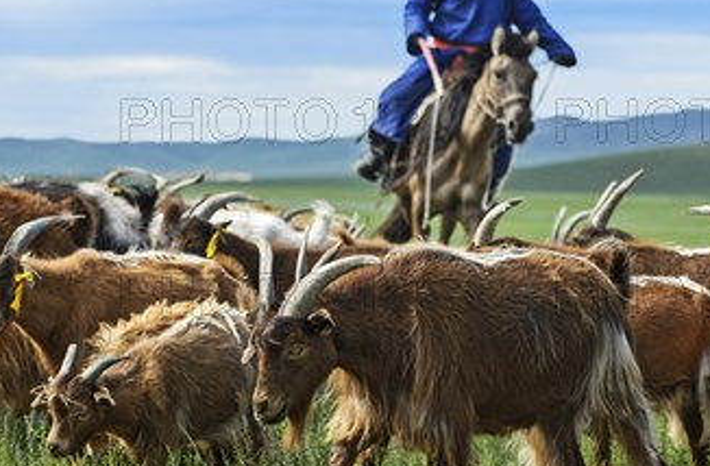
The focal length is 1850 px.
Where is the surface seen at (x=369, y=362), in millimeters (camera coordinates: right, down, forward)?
(67, 613, 8791)

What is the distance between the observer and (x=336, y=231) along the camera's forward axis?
1541cm

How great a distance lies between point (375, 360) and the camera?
28.9ft

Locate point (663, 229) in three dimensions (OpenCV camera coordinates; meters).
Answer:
(11.37, -0.12, 68.42)

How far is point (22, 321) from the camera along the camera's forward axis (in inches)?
429

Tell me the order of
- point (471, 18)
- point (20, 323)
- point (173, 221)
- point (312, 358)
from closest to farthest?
point (312, 358)
point (20, 323)
point (173, 221)
point (471, 18)

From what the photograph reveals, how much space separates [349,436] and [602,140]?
35.6 ft

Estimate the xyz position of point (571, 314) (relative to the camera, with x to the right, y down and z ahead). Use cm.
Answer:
(108, 41, 926)

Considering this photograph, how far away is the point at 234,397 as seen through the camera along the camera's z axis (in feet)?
32.7

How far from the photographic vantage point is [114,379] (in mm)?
9507

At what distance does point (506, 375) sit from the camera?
29.6 ft

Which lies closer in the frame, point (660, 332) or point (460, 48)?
point (660, 332)

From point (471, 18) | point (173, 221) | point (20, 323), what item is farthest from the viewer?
point (471, 18)

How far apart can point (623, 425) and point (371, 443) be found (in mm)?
1341

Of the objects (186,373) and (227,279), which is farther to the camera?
(227,279)

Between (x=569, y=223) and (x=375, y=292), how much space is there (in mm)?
6074

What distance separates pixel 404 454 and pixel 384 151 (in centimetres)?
855

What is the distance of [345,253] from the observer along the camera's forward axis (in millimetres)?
11995

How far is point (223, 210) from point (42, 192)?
285 cm

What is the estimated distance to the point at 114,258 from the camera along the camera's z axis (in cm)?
1167

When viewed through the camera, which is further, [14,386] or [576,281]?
[14,386]

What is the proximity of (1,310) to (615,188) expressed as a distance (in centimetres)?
594

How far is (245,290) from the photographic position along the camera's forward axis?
11.9 metres
